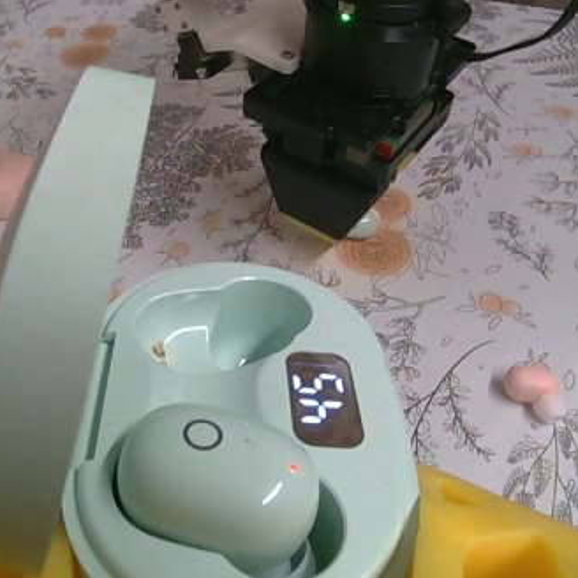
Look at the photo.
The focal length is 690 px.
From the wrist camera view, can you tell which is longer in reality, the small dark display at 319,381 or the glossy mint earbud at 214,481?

the glossy mint earbud

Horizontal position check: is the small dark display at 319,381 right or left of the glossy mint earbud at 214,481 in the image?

right

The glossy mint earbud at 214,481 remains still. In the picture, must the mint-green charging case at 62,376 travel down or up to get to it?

down

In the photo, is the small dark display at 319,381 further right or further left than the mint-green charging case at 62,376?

right

